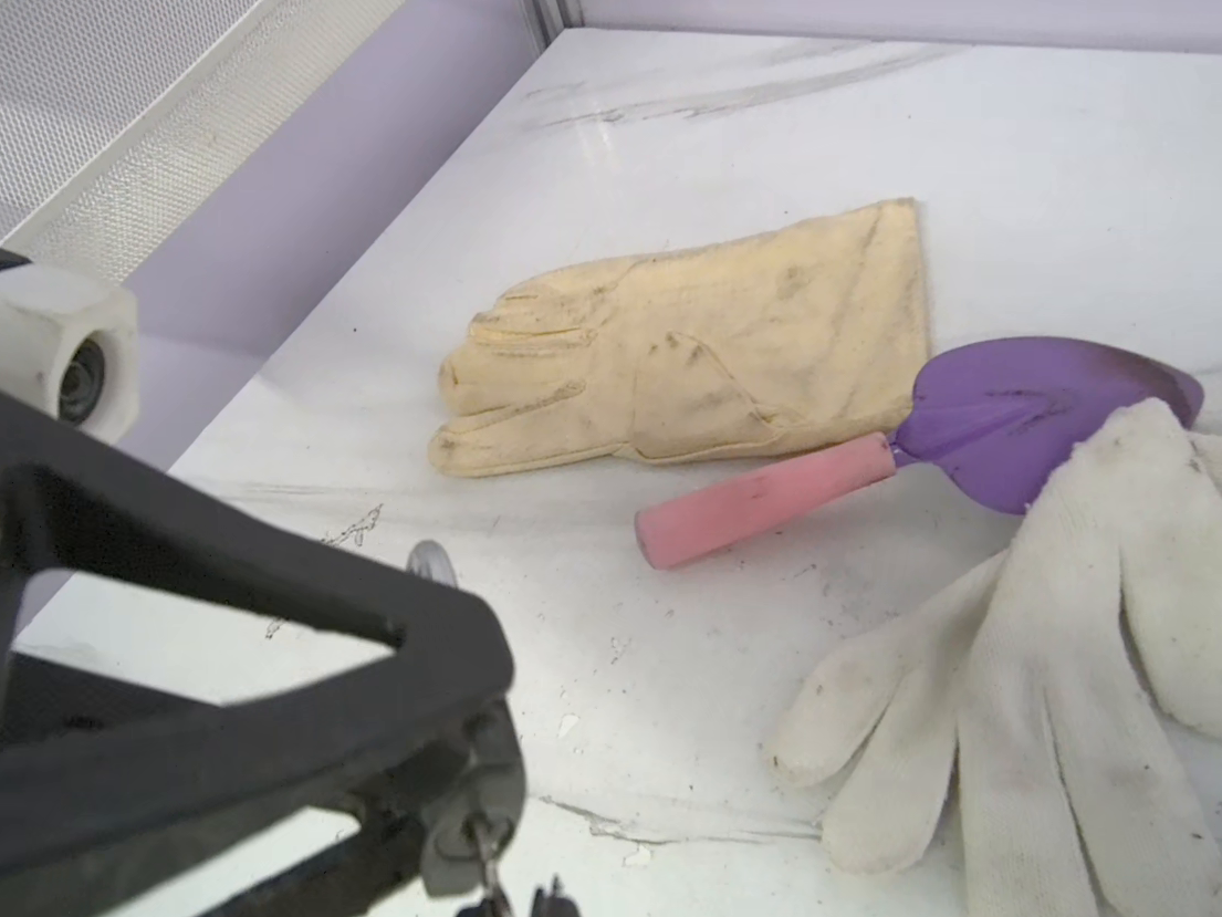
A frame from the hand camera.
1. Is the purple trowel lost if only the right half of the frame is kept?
no
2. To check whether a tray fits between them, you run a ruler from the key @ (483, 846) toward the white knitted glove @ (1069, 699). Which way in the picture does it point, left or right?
right
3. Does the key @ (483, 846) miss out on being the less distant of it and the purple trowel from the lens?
no
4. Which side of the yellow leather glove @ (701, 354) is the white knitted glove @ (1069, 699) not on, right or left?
left
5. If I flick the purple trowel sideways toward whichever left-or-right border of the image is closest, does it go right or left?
right
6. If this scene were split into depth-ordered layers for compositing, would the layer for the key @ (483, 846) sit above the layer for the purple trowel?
yes
